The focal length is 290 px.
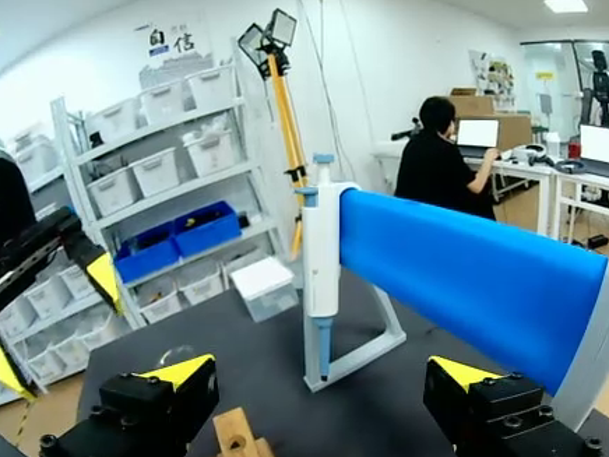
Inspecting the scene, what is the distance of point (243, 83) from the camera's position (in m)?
1.735

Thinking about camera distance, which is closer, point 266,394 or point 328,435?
point 328,435

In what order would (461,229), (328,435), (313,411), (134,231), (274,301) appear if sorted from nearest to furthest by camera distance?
(461,229) → (328,435) → (313,411) → (274,301) → (134,231)

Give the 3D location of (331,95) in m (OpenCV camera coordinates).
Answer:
(0.229, -1.207, 2.479)

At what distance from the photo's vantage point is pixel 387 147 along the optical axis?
231.7 cm

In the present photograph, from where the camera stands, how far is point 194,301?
181.0 centimetres

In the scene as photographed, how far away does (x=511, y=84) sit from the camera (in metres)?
3.527

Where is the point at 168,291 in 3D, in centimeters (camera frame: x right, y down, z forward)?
(-102.0, 44.5, 199.7)

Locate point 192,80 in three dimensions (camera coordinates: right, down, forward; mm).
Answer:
(-693, -916, 1555)

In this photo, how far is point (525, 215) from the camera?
229.3 centimetres

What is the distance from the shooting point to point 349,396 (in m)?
0.341

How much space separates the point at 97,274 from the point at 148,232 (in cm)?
217.2

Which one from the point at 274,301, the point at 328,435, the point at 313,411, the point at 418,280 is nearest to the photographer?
the point at 418,280

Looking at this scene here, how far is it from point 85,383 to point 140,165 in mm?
1378

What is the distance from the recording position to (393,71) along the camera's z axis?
2.687m

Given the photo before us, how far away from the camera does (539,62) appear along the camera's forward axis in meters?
3.347

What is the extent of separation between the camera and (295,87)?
231.4 cm

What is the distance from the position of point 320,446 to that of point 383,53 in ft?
10.528

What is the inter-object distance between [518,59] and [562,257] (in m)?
5.923

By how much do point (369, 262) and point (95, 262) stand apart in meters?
0.200

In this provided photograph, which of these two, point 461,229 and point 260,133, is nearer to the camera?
point 461,229

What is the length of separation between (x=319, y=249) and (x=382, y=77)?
296.2 cm
